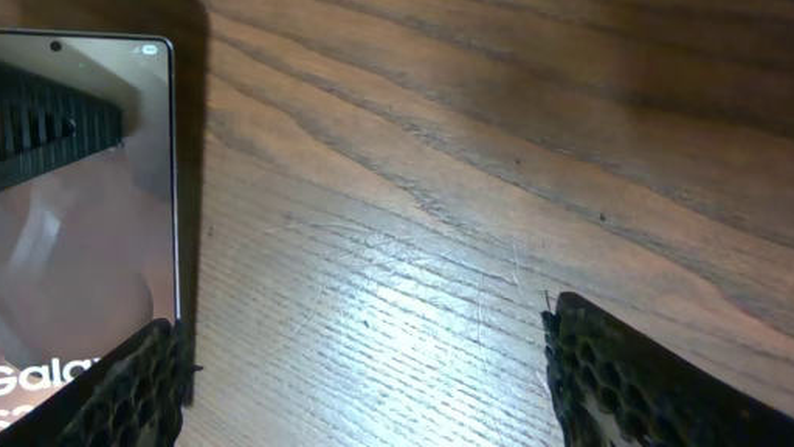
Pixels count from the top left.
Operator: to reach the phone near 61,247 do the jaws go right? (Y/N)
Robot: N.
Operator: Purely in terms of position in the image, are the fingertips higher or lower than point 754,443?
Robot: Higher.
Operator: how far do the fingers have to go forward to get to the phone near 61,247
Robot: Approx. 8.6 centimetres.
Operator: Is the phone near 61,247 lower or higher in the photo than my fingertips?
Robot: Higher.
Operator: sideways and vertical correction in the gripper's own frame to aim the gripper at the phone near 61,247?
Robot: Left: 10.8 centimetres; down: 3.5 centimetres.
